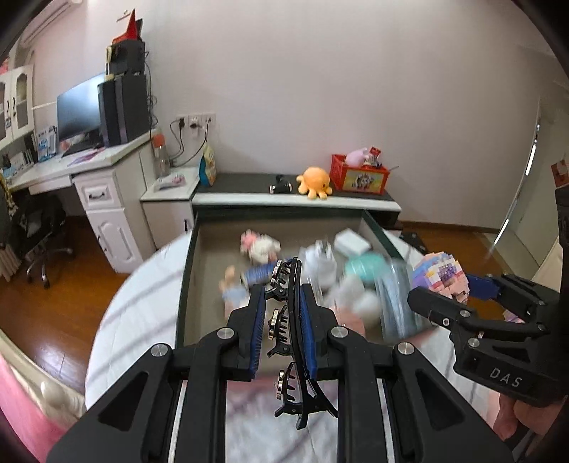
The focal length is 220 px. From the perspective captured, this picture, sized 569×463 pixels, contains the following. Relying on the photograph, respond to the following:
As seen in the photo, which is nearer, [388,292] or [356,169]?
[388,292]

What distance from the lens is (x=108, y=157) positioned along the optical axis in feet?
2.269

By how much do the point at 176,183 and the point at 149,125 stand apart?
1.437ft

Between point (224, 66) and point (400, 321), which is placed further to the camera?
point (224, 66)

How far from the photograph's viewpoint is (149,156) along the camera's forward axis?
1043 millimetres

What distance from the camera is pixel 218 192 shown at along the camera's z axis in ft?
3.714

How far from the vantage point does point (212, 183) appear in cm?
119.9

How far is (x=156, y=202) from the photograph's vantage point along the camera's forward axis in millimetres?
1009

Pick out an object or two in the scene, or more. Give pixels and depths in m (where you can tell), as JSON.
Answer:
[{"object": "black hair clip", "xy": [292, 342]}, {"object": "box", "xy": [189, 271], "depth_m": 0.241}]

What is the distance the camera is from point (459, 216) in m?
1.705

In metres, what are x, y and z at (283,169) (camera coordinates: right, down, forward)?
(0.026, -0.417, 1.367)

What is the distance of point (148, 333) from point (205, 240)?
0.167 m

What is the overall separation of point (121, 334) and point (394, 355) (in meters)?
0.284

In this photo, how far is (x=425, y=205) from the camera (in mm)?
1605

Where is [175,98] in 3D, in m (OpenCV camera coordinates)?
(-0.616, -0.811, 1.012)

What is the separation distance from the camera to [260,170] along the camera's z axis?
135.9 cm

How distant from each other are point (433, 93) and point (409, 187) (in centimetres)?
79.3

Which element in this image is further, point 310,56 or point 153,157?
point 153,157
